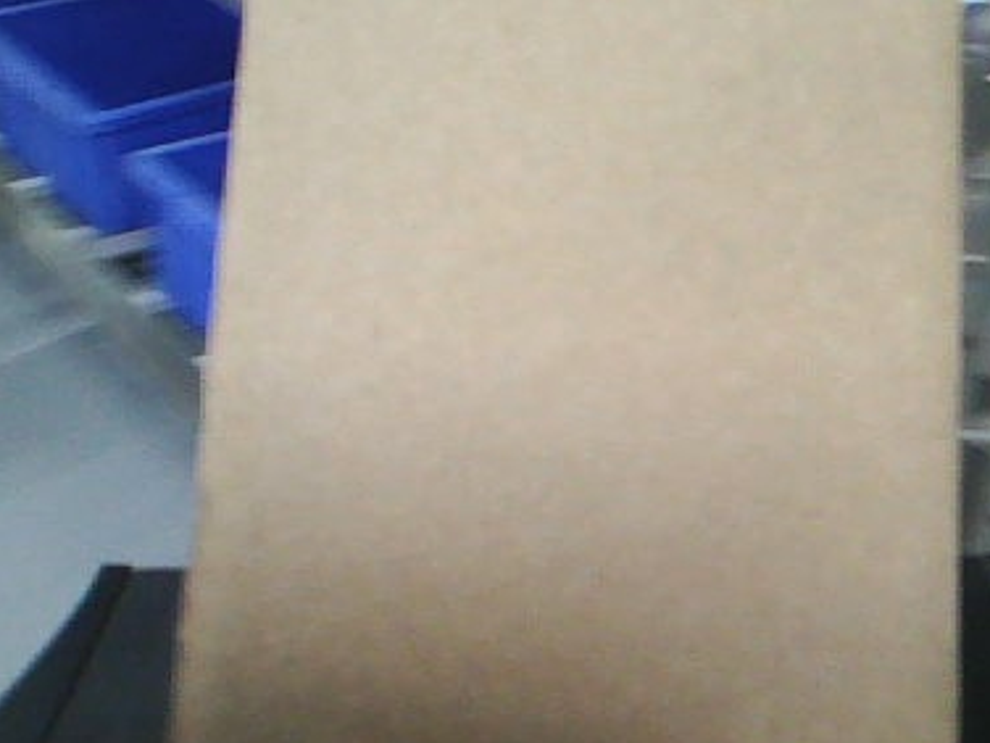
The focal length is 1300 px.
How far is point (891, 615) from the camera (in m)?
0.085
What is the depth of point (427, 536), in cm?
8.5
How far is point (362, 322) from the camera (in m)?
0.086
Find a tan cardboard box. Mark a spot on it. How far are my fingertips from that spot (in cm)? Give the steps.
Where the fingertips would meet: pixel (541, 617), depth ~ 12.0 cm
Tan cardboard box: pixel (583, 335), depth ~ 8.6 cm
Ahead = object depth - fingertip depth = 8.6 - 12.0 = -3.4 cm
Right of the fingertips ~ 0.3 cm
Down from the fingertips ~ -2.7 cm
Total distance = sqrt(ahead**2 + right**2 + down**2) = sqrt((-3.4)**2 + 0.3**2 + (-2.7)**2) = 4.4 cm
